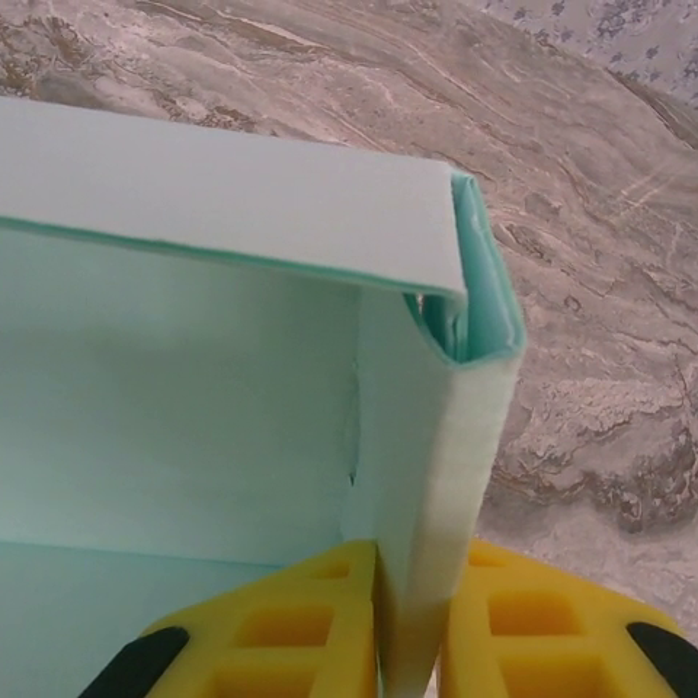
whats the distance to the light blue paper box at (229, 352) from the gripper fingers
6.2 cm from the fingertips.
